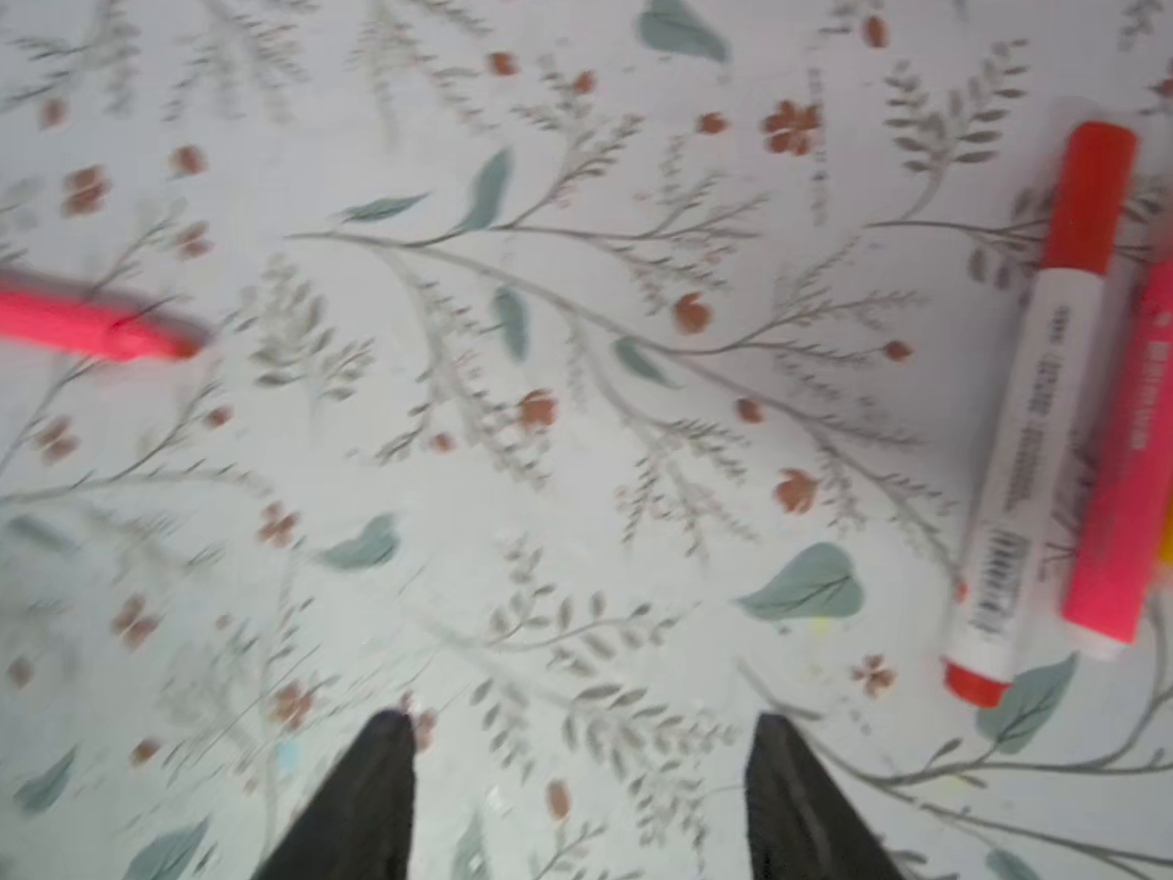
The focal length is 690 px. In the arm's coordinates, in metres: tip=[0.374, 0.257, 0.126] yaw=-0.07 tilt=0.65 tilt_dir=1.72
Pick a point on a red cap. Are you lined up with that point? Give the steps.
Red cap: pixel (1091, 187)
Where the gripper would land if lowered vertically: (634, 613)
Error right in the picture: about 0.124 m
Error up in the picture: about 0.106 m
Picture right, in the arm's axes = (cos(yaw), sin(yaw)) = (cos(-0.07), sin(-0.07)) = (0.998, -0.070)
Picture up, in the arm's axes = (-sin(yaw), cos(yaw)) = (0.070, 0.998)
Move = error right * picture right + error up * picture up = 0.124 * (0.998, -0.070) + 0.106 * (0.070, 0.998) = (0.131, 0.097) m
Target = tip + move = (0.374, 0.257) + (0.131, 0.097) = (0.505, 0.354) m
Length of the move = sqrt(0.131^2 + 0.097^2) = 0.163 m
Lined up (within 0.02 m)? 0.163 >= 0.02, so no
